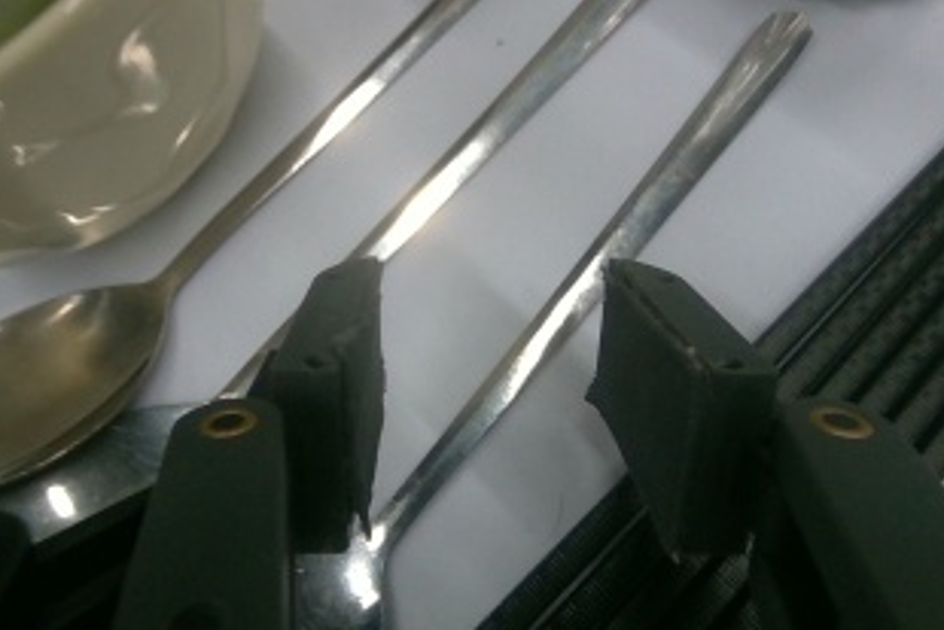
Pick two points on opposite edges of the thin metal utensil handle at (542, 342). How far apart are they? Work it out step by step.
Physical size ≈ 13.5 cm
Edges: (383, 547), (797, 17)
Apparent size = sqrt((797 - 383)^2 + (547 - 17)^2) = 673 px
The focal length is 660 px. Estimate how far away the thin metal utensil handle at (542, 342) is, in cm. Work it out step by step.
Depth = focal length * physical size / apparent size = 660 * 13.5 / 673 = 13.2 cm
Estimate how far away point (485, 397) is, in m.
0.12
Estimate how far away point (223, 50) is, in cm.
11.7
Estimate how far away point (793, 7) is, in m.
0.14
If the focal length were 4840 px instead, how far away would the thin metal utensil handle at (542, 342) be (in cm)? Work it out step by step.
Depth = focal length * physical size / apparent size = 4840 * 13.5 / 673 = 97.1 cm
